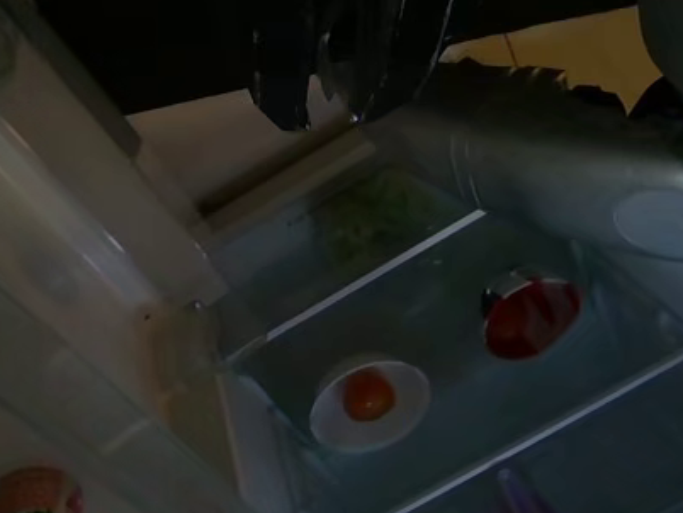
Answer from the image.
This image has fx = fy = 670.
how wide the tomato is? [centimeters] -> 6.2
